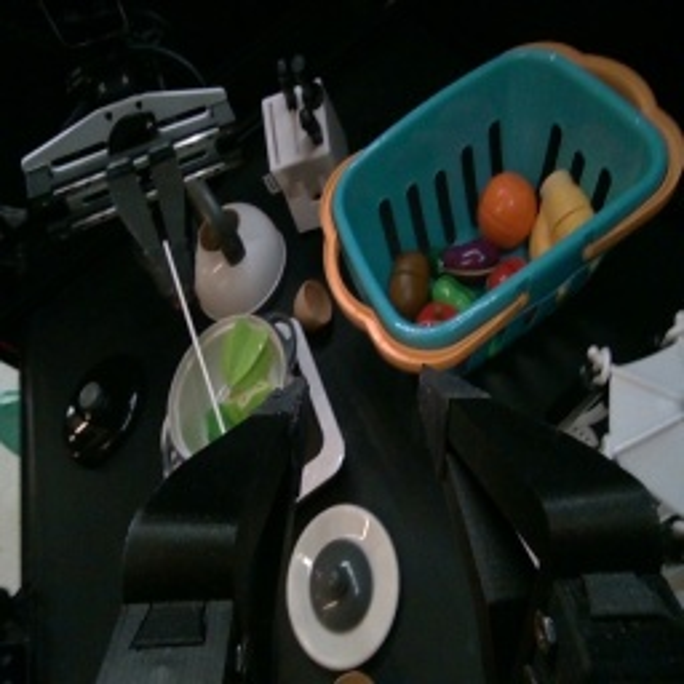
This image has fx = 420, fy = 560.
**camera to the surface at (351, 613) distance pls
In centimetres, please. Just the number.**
24.7

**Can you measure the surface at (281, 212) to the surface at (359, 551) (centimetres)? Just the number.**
24.3

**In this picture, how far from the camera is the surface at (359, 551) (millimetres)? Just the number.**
260

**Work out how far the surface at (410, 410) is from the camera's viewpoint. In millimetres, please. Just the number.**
294

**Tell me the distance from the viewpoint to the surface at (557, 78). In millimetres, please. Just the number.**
277

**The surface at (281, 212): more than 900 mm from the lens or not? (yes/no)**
no

